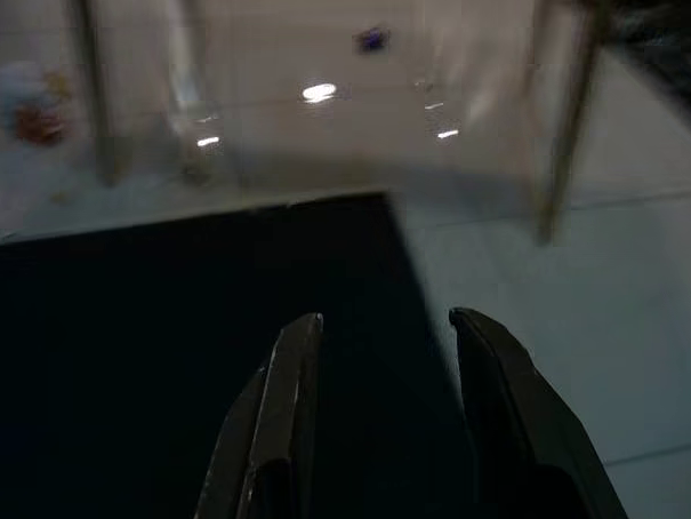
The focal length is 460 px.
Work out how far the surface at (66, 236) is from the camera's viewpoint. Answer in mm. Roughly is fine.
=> 1004 millimeters
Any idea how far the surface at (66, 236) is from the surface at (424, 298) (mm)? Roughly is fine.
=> 768 millimeters
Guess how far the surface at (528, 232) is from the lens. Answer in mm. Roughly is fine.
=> 1039 millimeters
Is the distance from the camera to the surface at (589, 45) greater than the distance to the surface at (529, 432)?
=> Yes
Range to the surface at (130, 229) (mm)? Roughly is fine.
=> 1014 millimeters
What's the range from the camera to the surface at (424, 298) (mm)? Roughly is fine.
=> 923 millimeters
